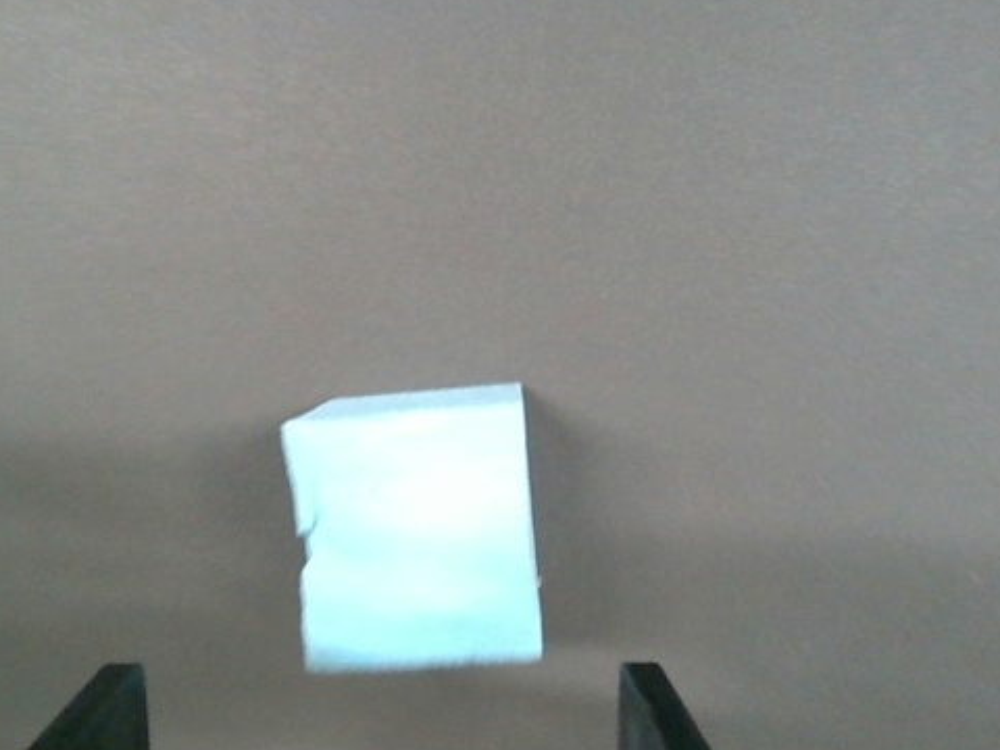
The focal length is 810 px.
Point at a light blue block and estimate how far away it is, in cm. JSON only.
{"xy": [411, 482], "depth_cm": 19.7}
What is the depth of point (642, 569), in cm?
24.6
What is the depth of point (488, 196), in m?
0.24
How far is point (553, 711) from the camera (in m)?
0.25
